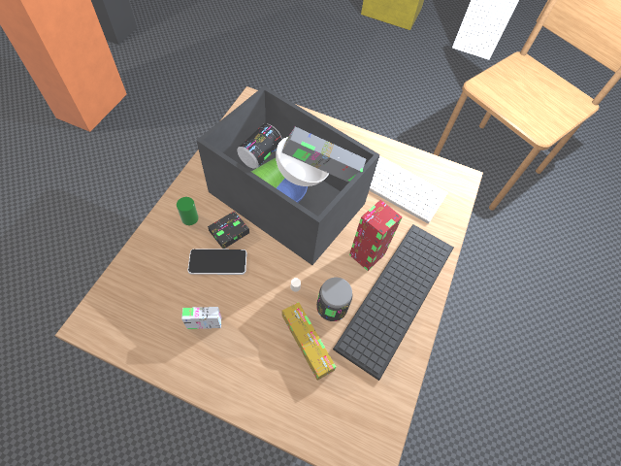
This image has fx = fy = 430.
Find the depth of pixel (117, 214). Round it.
~1.92 m
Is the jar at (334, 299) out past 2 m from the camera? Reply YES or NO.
NO
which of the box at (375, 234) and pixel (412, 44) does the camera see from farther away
Pixel (412, 44)
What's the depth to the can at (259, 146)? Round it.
~1.14 m
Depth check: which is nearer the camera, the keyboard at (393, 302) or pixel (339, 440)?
Pixel (339, 440)
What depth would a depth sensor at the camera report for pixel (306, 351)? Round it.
~1.00 m
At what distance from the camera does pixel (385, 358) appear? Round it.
~1.03 m
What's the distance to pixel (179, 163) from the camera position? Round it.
~2.09 m
